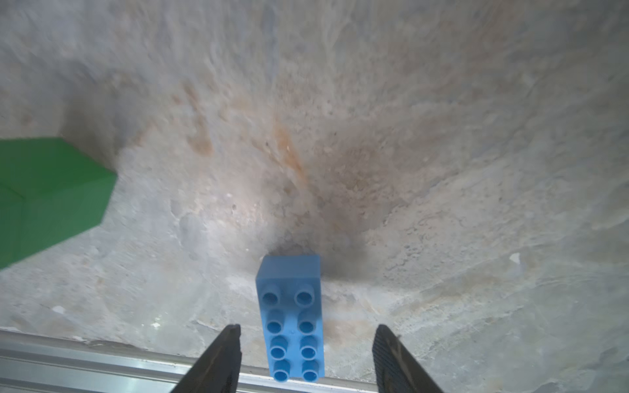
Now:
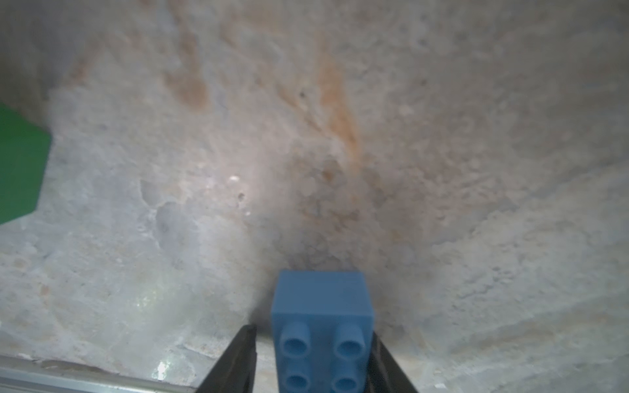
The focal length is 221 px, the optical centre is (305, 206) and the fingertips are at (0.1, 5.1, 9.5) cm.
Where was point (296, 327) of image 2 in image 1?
[271, 287]
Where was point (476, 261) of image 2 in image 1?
[392, 242]
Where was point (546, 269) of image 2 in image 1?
[440, 245]
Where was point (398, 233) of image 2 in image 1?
[337, 225]
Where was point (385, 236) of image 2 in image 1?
[328, 228]
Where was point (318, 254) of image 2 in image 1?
[287, 243]
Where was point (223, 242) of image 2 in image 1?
[223, 238]
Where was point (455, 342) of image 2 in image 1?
[392, 305]
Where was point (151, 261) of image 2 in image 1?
[175, 255]
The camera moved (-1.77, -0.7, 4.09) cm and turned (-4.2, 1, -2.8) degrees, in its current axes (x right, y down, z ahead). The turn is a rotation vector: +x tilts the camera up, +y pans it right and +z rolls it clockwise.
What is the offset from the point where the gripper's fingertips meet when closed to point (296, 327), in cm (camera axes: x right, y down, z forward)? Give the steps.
Match in image 1: (271, 287)
Lens distortion: small
Corrected for the turn = (271, 287) rotated by (4.2, -1, 2.8) degrees = (264, 267)
Shift in y = 267 - 327 = -60 px
Pixels from centre = 267 - 206 = 61 px
Depth = (focal length · move down - pixels from centre · move ahead) / shift = (221 · (-0.7) - 61 · 4.09) / (-60) = (-154.7 - 249.49) / (-60) = -404.19 / (-60) = 6.7 cm
Right of the camera ≈ -0.3 cm
Down from the camera ≈ 3.4 cm
Offset = (right, down, depth) - fingertips = (-0.3, 3.4, 6.7) - (0.1, 5.1, 9.5) = (-0.4, -1.7, -2.8) cm
Between the fingers? no
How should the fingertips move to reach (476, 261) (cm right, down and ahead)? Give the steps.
Match in image 1: (392, 242)
Lens distortion: small
Corrected for the turn = (392, 242) rotated by (4.2, -1, 2.8) degrees = (385, 229)
Shift in x = 385 - 476 = -91 px
Pixels from centre = 385 - 305 = 80 px
Depth = (focal length · move right - pixels from centre · move ahead) / shift = (221 · (-1.77) - 80 · 4.09) / (-91) = (-391.17 - 327.2) / (-91) = -718.37 / (-91) = 7.9 cm
Right of the camera ≈ 6.1 cm
Down from the camera ≈ 1.8 cm
Offset = (right, down, depth) - fingertips = (6.1, 1.8, 7.9) - (0.1, 5.1, 9.5) = (6.0, -3.3, -1.6) cm
Between the fingers? no
